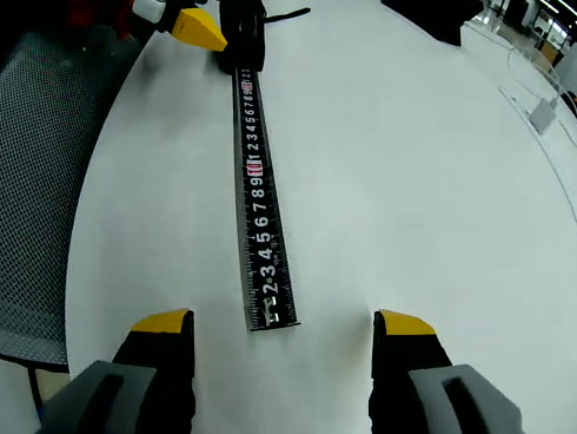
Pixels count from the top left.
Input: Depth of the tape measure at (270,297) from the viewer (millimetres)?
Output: It's 125 millimetres away.
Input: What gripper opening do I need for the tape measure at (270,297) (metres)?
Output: Maybe 0.025 metres.
